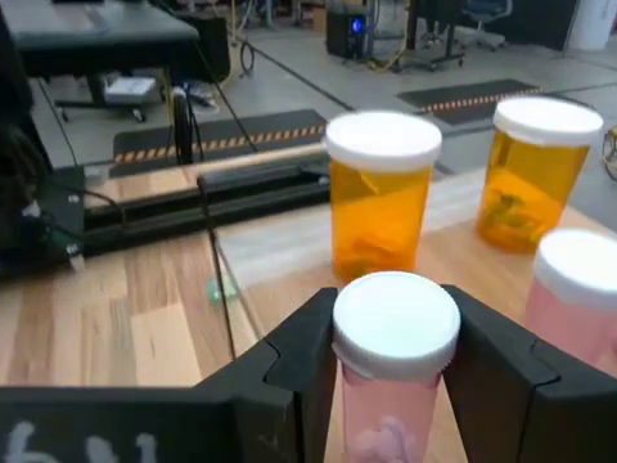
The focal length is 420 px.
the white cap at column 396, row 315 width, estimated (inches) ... 1.0
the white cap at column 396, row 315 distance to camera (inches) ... 3.3
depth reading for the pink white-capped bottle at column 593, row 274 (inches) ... 4.0
